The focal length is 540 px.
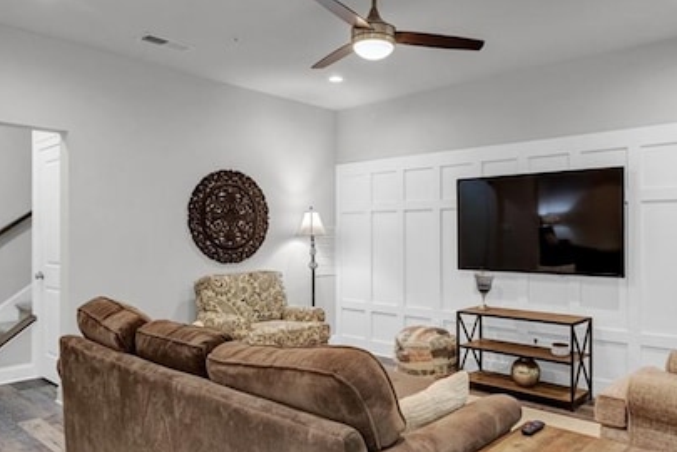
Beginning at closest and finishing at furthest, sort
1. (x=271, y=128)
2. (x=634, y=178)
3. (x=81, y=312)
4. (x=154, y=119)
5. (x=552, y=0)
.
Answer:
(x=81, y=312)
(x=552, y=0)
(x=634, y=178)
(x=154, y=119)
(x=271, y=128)

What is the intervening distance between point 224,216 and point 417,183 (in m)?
1.95

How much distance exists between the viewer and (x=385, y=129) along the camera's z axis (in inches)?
231

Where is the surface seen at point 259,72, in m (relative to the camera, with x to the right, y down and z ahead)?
(-0.70, -1.38, 5.03)

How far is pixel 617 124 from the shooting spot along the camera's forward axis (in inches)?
165

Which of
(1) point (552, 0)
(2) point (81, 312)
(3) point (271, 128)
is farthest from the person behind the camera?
(3) point (271, 128)

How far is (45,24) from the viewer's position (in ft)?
13.3

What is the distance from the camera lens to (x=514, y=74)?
483cm

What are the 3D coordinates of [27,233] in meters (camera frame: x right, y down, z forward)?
(-3.40, 0.10, 6.11)

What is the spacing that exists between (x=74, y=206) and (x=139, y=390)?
255cm

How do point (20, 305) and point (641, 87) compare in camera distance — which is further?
point (20, 305)

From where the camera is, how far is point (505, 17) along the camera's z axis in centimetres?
371

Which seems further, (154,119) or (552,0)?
(154,119)

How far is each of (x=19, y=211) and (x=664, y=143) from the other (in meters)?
6.31

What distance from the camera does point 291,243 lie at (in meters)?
5.92

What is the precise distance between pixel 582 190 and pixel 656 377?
207 centimetres

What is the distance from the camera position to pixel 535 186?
14.7ft

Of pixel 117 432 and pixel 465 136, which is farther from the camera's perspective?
pixel 465 136

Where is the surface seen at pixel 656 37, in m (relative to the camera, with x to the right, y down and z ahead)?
(2.36, -1.39, 3.94)

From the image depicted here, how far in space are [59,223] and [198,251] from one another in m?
1.15

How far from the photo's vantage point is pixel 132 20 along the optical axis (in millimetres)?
3927

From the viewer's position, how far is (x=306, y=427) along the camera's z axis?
1544 millimetres

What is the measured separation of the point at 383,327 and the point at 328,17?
3269mm
